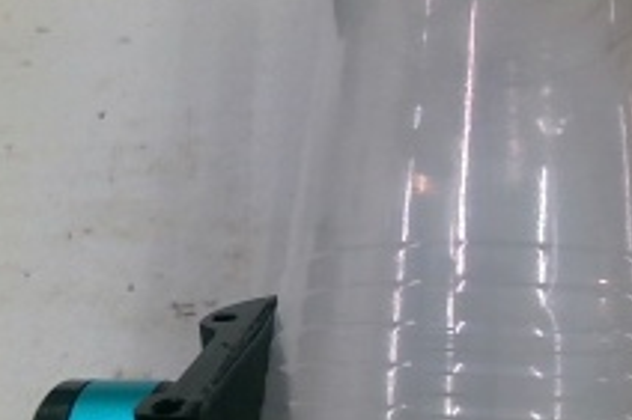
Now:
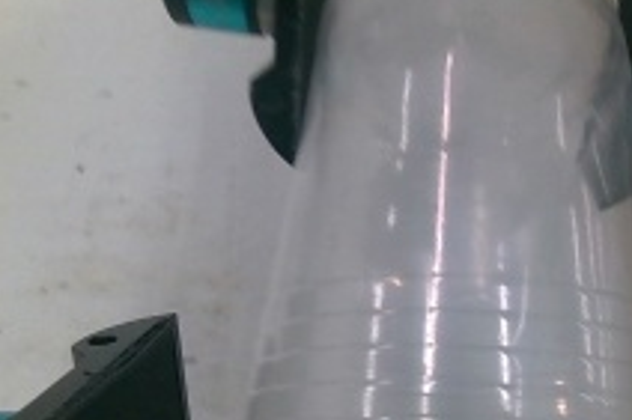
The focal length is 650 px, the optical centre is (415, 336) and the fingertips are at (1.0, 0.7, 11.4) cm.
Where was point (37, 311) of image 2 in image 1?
[63, 255]
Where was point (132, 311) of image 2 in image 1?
[157, 257]
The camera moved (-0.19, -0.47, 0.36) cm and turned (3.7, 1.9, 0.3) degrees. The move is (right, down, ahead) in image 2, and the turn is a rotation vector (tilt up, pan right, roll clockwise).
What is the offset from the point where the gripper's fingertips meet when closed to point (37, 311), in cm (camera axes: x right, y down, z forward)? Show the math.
In image 1: (63, 255)
Lens distortion: small
Corrected for the turn = (63, 255) rotated by (-3.7, -1.9, -0.3) degrees = (36, 298)
Parallax in y = 298 - 311 = -13 px
Pixels from centre = 298 - 336 = -38 px
Depth = (focal length · move down - pixels from centre · move ahead) / parallax = (650 · (-0.47) - (-38) · 0.36) / (-13) = (-305.5 - (-13.68)) / (-13) = -291.82 / (-13) = 22.4 cm
Right of the camera = (x - centre x) · depth / focal length = (37 - 415) · 22.4 / 650 = -13.0 cm
Down from the camera = (y - centre y) · depth / focal length = (311 - 336) · 22.4 / 650 = -0.9 cm
Offset = (right, down, depth) - fingertips = (-13.0, -0.9, 22.4) - (1.0, 0.7, 11.4) = (-14.0, -1.6, 11.0) cm
Between the fingers? no
